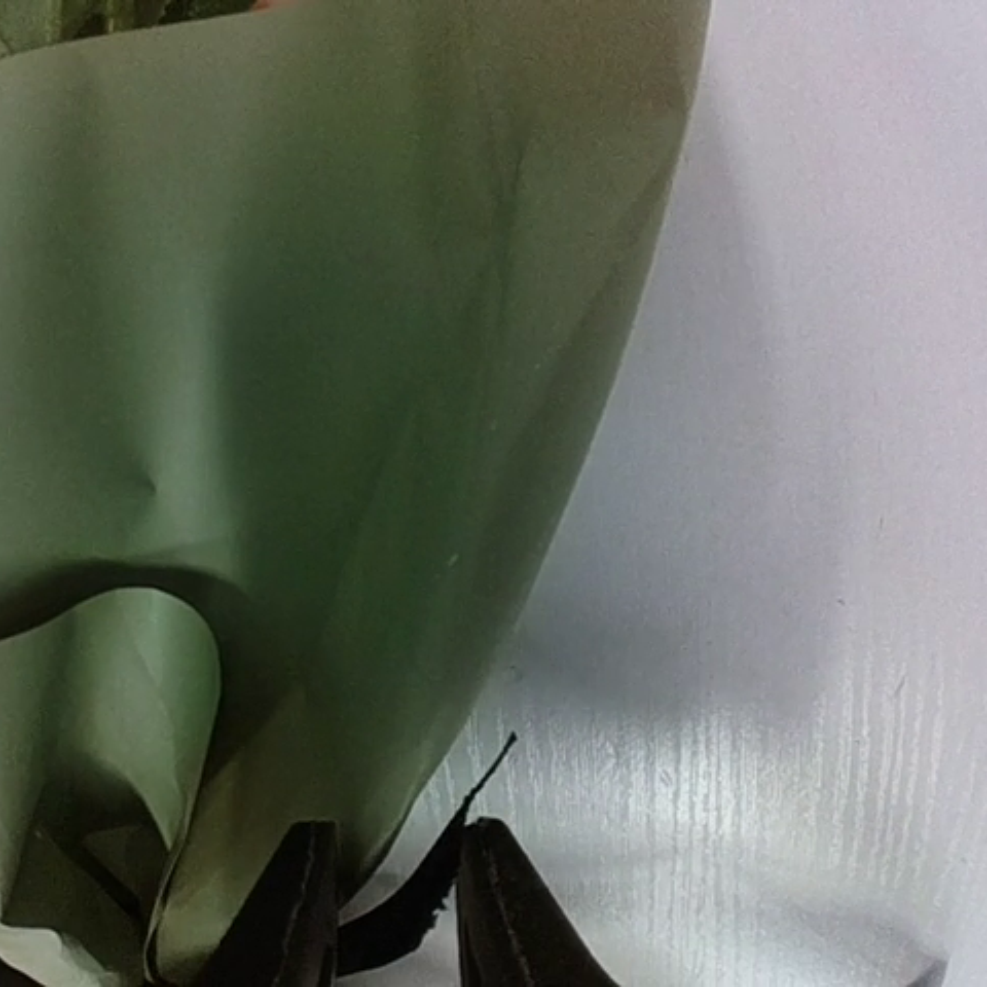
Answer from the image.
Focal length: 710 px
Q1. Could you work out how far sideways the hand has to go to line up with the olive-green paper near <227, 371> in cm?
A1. 3.1 cm left, approximately.

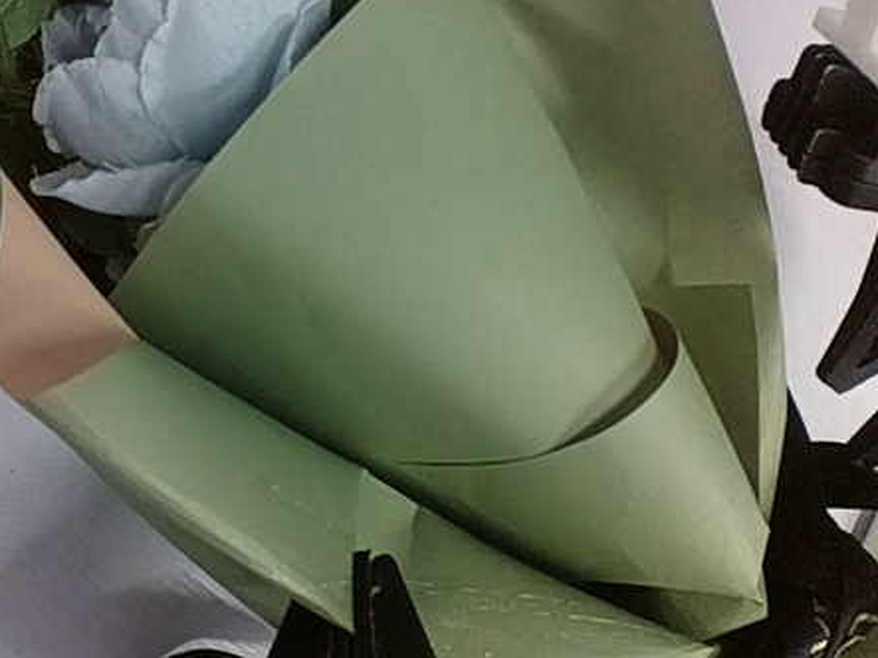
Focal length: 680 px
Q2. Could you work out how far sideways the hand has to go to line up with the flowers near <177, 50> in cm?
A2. 2.5 cm left, approximately.

